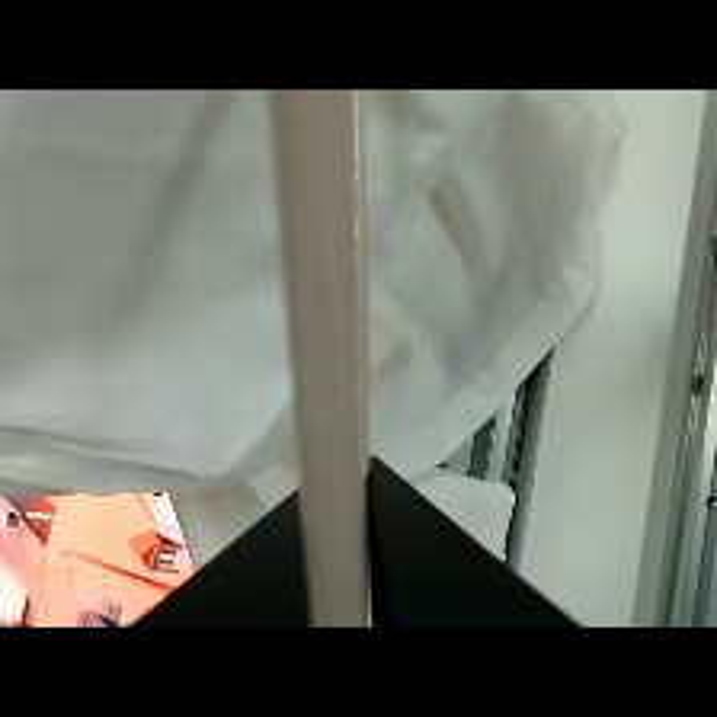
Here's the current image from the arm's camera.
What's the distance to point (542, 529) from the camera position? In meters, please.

0.351

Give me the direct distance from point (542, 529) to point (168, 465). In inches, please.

6.7

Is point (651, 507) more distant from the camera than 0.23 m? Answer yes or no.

yes

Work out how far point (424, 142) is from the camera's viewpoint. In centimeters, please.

34.1

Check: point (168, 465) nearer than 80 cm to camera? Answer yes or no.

yes

